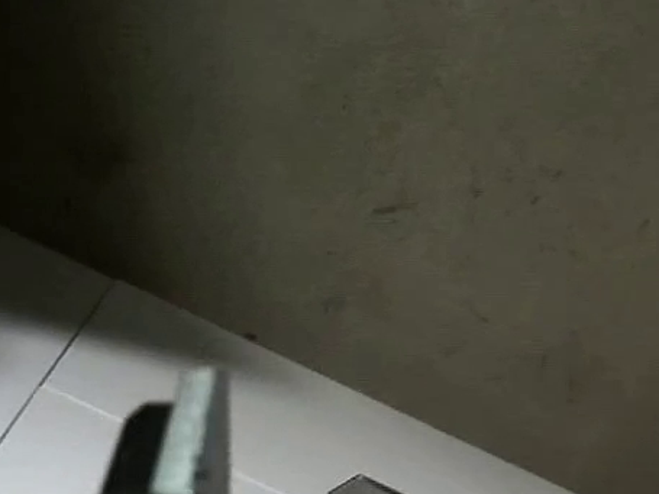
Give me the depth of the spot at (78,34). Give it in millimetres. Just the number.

1205

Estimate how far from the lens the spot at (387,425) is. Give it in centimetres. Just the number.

115

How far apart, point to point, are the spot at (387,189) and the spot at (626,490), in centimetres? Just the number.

49

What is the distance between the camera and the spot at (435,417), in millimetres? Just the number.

1300

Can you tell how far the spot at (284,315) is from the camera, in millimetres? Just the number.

1269

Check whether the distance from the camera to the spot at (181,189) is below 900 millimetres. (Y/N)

N

